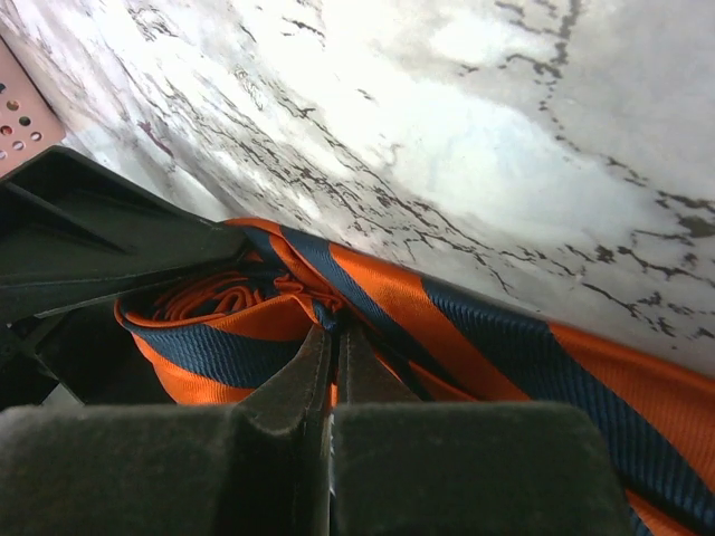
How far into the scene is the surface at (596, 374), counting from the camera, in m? 0.074 m
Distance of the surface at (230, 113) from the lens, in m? 0.120 m
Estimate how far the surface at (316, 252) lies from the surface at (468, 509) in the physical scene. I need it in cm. 10.3 cm
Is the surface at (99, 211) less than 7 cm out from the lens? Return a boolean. false
